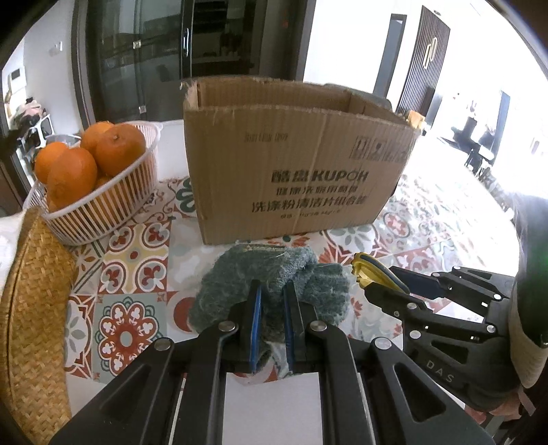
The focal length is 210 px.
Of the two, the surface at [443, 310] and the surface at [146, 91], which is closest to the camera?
The surface at [443, 310]
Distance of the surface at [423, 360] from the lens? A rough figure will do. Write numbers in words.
Seven centimetres
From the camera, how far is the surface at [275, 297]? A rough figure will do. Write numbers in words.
Twelve centimetres
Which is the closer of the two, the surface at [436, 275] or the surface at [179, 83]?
The surface at [436, 275]
